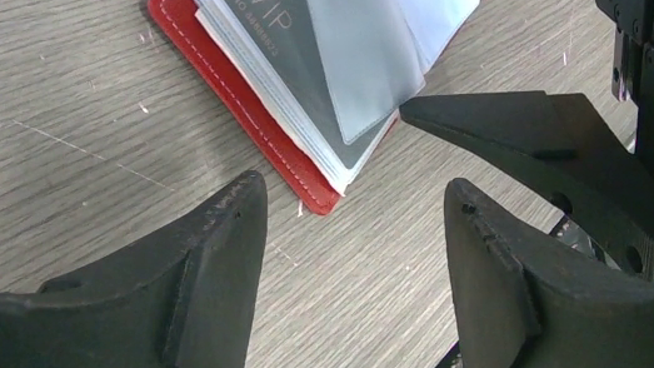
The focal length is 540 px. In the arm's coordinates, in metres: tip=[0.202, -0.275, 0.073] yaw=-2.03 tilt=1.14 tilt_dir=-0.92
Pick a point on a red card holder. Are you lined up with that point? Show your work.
Red card holder: pixel (173, 6)
Going straight down, the gripper lands at: (353, 187)
Offset right in the image ≈ -0.030 m
Offset up in the image ≈ 0.056 m
Image right, in the arm's axes = (cos(yaw), sin(yaw)) = (cos(-2.03), sin(-2.03)) = (-0.443, -0.896)
Image up, in the arm's axes = (-sin(yaw), cos(yaw)) = (0.896, -0.443)
Move = offset right * image right + offset up * image up = -0.030 * (-0.443, -0.896) + 0.056 * (0.896, -0.443) = (0.063, 0.002) m
New position = tip + move = (0.202, -0.275) + (0.063, 0.002) = (0.265, -0.273) m
Length of the move = sqrt(0.063^2 + 0.002^2) = 0.063 m
Lined up (within 0.02 m)? 0.063 >= 0.02, so no
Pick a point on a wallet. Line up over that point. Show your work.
Wallet: pixel (313, 55)
Going straight down, the gripper lands at: (353, 187)
Offset right in the image ≈ 0.023 m (as if seen from straight overhead; perspective puts the point's pixel left of the landing spot)
Offset up in the image ≈ 0.047 m
Image right, in the arm's axes = (cos(yaw), sin(yaw)) = (cos(-2.03), sin(-2.03)) = (-0.443, -0.896)
Image up, in the arm's axes = (-sin(yaw), cos(yaw)) = (0.896, -0.443)
Move = offset right * image right + offset up * image up = 0.023 * (-0.443, -0.896) + 0.047 * (0.896, -0.443) = (0.032, -0.041) m
New position = tip + move = (0.202, -0.275) + (0.032, -0.041) = (0.234, -0.316) m
Length of the move = sqrt(0.032^2 + (-0.041)^2) = 0.052 m
Lined up already (within 0.02 m)? 0.052 >= 0.02, so no
